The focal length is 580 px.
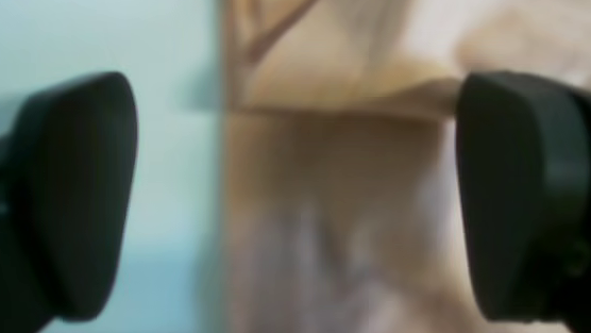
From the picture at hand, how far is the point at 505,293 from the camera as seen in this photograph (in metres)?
0.084

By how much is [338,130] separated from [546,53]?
5.0 centimetres

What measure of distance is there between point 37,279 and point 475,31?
0.322 ft

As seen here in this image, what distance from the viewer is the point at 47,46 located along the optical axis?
0.155 metres

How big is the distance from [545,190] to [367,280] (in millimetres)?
70

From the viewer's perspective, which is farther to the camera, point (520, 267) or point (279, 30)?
point (279, 30)

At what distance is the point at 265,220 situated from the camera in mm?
144

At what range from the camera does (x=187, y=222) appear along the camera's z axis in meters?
0.150

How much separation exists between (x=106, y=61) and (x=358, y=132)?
2.73 inches

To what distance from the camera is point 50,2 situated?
155 mm

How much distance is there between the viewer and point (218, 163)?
148 millimetres

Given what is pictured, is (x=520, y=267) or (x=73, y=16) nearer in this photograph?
(x=520, y=267)

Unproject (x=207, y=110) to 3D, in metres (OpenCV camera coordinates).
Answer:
(-0.022, -0.015, 0.148)

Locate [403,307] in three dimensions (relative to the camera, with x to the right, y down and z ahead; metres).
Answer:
(0.026, 0.033, 0.137)

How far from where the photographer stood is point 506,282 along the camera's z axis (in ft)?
0.275

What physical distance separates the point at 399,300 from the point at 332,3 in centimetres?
7.0

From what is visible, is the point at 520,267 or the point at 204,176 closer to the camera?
the point at 520,267

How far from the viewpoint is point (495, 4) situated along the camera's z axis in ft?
0.414

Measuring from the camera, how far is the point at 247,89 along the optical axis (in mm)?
132

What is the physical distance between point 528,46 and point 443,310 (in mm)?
64

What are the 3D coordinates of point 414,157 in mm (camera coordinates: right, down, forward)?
(28, -2, 134)
